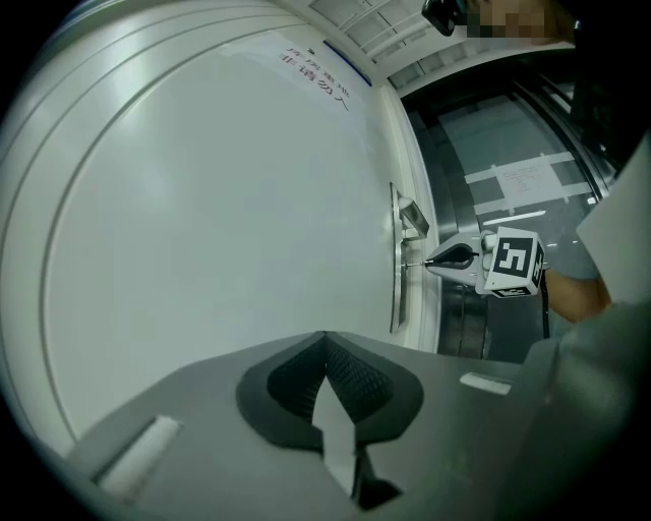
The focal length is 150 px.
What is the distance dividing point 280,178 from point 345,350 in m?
0.165

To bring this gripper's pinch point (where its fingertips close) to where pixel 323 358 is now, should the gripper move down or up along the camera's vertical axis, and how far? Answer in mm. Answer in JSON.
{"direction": "down", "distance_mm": 18}

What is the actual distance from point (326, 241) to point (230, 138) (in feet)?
0.498

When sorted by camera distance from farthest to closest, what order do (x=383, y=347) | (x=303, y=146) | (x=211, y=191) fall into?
(x=303, y=146), (x=211, y=191), (x=383, y=347)

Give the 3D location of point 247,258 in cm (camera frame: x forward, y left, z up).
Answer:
(12.2, 6.8, -0.1)

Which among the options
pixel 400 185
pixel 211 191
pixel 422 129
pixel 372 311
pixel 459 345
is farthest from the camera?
pixel 422 129

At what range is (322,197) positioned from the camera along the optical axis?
0.611ft

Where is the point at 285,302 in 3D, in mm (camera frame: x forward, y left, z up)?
(141, 40, -43)

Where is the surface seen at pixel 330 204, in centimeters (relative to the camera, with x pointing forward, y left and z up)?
(19.4, -0.3, 7.0)

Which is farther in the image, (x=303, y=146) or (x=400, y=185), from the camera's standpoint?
(x=400, y=185)

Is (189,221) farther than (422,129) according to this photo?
No

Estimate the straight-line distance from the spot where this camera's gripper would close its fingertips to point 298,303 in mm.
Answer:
55

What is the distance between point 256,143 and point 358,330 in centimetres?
26.5

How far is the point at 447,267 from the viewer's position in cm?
24.0

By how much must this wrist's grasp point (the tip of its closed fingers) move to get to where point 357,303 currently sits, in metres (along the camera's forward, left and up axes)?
(0.100, -0.034, -0.012)

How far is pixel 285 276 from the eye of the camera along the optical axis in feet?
0.471

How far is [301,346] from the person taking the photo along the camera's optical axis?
8.4 centimetres

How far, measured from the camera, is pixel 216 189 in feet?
0.351

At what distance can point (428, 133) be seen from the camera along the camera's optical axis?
0.662m

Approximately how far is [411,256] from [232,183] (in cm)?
37.1

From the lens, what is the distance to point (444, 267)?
24.5 centimetres

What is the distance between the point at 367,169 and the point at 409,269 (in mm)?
235

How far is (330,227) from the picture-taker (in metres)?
0.189

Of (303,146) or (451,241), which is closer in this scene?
(303,146)

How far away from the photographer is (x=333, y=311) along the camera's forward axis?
178mm

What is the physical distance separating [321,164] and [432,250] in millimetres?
361

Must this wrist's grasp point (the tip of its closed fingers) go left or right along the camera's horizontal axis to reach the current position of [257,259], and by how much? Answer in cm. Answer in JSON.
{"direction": "left", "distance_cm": 6.9}
